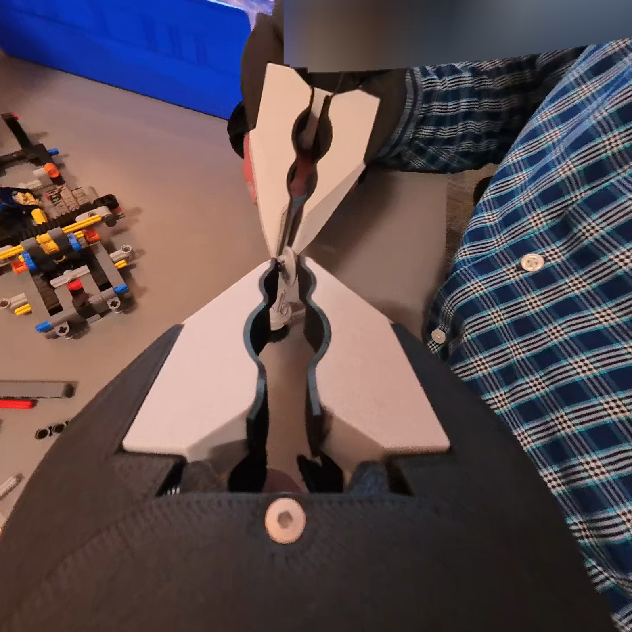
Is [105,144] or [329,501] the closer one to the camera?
[329,501]

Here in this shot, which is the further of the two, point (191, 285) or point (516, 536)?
point (191, 285)

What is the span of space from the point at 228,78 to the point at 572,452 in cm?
36.6

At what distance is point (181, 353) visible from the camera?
3.26 inches

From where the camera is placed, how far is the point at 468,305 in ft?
0.656

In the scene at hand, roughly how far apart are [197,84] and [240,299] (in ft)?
0.999

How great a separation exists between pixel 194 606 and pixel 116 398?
4.5cm

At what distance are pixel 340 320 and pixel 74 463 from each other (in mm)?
70

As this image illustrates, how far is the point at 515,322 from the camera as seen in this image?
19.3 cm

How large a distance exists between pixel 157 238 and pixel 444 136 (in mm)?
276

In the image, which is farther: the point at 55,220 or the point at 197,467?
the point at 55,220

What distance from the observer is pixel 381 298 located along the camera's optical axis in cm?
26.8

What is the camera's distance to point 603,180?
173 millimetres

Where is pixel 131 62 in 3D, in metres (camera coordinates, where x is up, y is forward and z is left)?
(0.246, 0.284, 0.179)

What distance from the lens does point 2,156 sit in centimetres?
23.3

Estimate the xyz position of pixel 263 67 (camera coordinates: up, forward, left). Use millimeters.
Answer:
(128, 157, 27)

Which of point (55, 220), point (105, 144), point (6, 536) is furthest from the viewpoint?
point (105, 144)

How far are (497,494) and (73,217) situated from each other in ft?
0.900

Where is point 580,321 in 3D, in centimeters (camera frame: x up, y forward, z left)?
(-0.1, 17.8, -13.2)

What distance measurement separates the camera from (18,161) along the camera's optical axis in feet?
0.801

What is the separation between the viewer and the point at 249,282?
112 mm

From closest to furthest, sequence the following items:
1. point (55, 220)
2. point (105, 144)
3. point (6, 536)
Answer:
point (6, 536) → point (55, 220) → point (105, 144)

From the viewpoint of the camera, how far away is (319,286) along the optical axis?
0.112m
